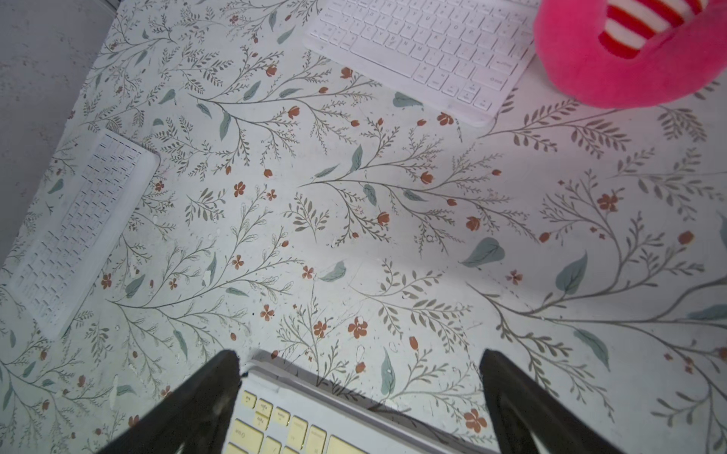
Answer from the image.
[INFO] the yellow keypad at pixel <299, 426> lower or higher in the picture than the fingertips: lower
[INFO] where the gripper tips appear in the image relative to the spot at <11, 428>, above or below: above
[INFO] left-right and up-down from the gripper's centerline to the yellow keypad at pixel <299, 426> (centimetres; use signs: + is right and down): [-5.1, 14.5]
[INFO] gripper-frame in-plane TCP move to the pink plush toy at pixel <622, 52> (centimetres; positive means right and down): [17.1, -10.7]
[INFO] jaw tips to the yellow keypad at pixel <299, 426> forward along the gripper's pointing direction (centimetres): 5.4
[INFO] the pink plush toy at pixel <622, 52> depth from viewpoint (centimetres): 16.7
